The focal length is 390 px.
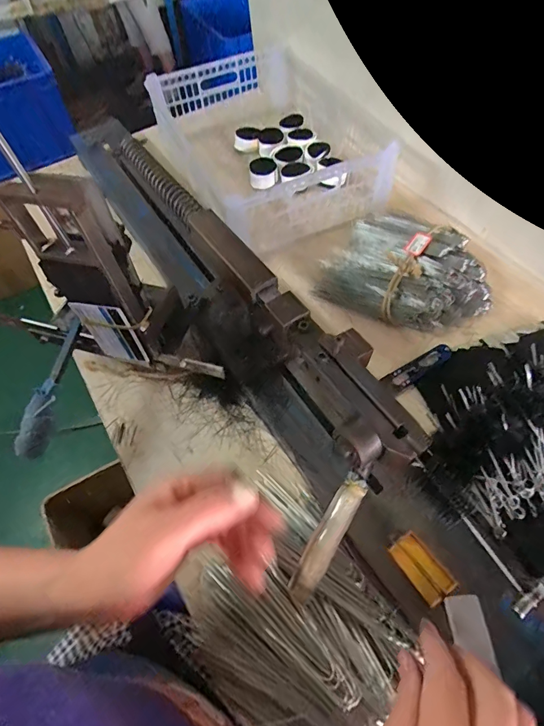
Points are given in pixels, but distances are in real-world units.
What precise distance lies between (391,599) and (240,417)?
0.779 feet

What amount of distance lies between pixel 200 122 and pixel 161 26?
125.5cm

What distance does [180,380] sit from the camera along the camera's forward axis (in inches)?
19.51

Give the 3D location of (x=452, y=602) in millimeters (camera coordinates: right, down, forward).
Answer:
(150, 198, 325)

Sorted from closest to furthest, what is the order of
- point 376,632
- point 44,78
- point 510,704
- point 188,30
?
point 510,704 → point 376,632 → point 44,78 → point 188,30

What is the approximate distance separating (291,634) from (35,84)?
1406 millimetres

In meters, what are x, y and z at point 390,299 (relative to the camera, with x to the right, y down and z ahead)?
(0.152, -0.081, 0.503)

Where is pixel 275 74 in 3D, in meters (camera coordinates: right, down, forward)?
(0.006, -0.529, 0.720)

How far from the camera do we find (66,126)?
4.194 feet

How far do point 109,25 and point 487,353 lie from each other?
6.904 feet

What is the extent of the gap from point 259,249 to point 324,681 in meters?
0.513

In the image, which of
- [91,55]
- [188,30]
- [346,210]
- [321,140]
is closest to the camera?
[346,210]

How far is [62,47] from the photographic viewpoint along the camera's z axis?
5.062ft

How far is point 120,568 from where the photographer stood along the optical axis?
224mm

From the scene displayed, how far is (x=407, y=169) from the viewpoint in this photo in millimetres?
643

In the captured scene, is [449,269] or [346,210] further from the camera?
[346,210]

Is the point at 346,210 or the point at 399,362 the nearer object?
the point at 399,362

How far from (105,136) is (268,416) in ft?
2.052

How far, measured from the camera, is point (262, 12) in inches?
25.95

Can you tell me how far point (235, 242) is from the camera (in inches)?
17.36

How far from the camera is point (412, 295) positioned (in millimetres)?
501

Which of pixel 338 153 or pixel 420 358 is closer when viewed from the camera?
pixel 420 358

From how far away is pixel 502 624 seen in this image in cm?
31.6
